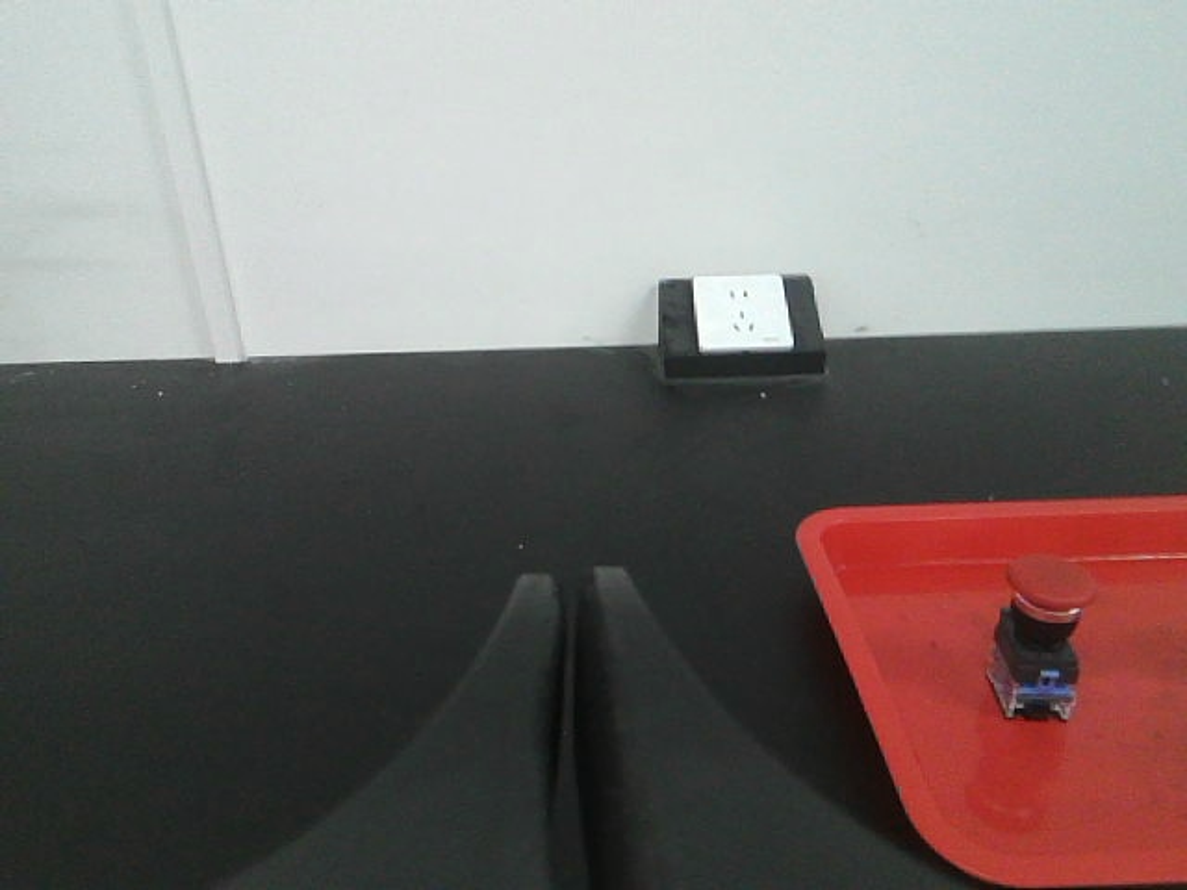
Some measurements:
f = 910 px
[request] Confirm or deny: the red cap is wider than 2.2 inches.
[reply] nope
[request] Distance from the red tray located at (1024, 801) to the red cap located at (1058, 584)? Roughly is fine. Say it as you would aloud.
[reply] four inches
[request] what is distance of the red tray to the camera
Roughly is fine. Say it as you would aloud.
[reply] sixteen inches
